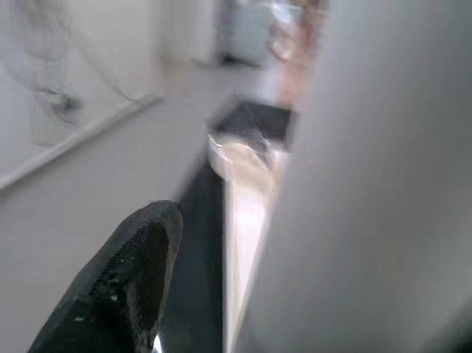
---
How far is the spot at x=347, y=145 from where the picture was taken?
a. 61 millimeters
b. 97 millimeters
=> a.
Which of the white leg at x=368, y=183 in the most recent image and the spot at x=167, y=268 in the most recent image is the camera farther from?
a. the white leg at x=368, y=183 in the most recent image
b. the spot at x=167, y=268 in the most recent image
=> b.
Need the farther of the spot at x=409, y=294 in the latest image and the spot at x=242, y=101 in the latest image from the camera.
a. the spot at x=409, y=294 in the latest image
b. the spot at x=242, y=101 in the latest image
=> b.
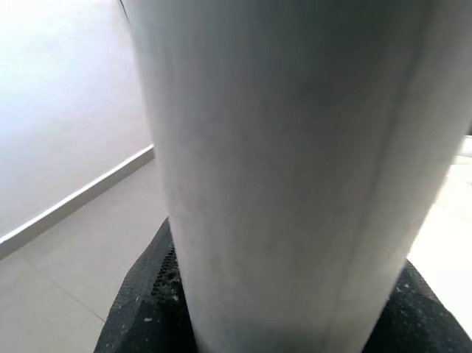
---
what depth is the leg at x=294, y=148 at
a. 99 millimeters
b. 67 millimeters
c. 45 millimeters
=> c.
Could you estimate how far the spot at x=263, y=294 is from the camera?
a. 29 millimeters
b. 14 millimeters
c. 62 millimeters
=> c.
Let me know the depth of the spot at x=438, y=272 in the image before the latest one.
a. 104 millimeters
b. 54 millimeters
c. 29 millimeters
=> b.
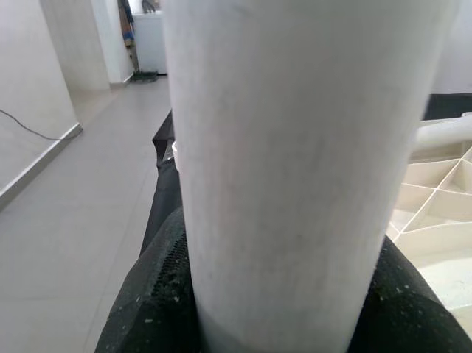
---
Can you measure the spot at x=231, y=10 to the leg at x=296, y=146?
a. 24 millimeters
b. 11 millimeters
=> a.
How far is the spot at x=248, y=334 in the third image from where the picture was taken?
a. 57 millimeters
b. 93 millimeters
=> a.
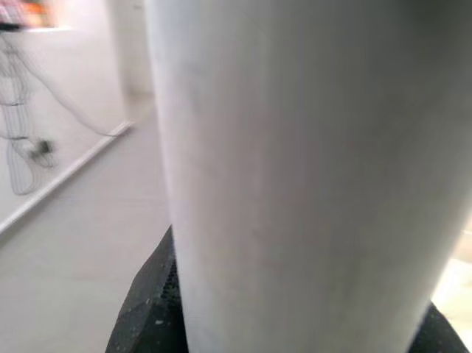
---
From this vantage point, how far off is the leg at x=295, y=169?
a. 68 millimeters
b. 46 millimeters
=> b.
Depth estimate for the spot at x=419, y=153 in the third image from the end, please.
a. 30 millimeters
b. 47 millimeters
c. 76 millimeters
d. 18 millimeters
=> b.
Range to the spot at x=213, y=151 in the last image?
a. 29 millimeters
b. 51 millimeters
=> b.
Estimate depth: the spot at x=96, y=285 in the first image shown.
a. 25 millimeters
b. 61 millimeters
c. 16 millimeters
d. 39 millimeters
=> b.
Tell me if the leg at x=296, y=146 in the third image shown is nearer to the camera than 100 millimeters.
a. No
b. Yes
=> b.
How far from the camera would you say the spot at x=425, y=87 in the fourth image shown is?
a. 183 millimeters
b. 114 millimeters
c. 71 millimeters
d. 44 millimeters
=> d.
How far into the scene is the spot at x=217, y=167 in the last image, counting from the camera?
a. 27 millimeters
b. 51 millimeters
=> b.
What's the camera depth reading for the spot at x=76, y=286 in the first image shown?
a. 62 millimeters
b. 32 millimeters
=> a.
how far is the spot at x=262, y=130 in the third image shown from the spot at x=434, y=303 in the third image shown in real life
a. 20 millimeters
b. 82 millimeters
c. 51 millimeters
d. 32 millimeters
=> c.
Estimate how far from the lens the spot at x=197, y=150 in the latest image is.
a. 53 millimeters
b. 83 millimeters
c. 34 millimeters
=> a.
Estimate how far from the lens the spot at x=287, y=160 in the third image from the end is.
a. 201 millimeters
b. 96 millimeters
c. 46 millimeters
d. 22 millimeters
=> c.
